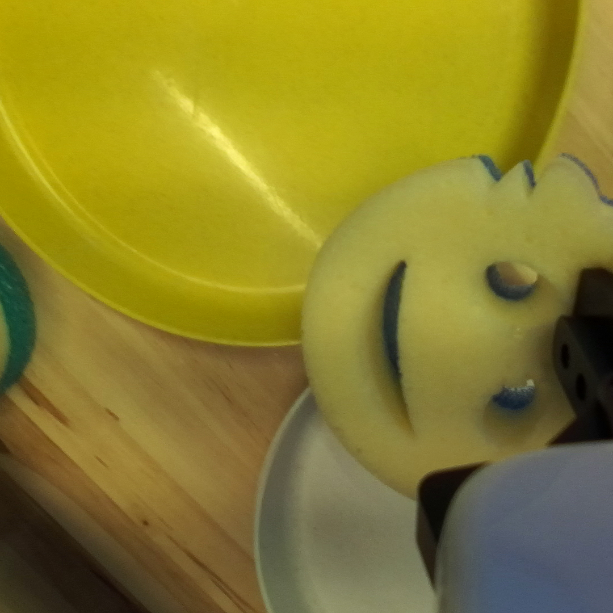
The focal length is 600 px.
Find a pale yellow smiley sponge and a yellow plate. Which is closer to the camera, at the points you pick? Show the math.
Pale yellow smiley sponge: pixel (451, 263), depth: about 15.7 cm
Yellow plate: pixel (179, 128), depth: about 24.8 cm
Comparison: 15.7 < 24.8
Answer: pale yellow smiley sponge
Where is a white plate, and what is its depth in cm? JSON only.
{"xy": [338, 554], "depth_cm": 29.2}
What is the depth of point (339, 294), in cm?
16.6
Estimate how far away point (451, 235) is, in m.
0.15
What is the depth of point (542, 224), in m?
0.15
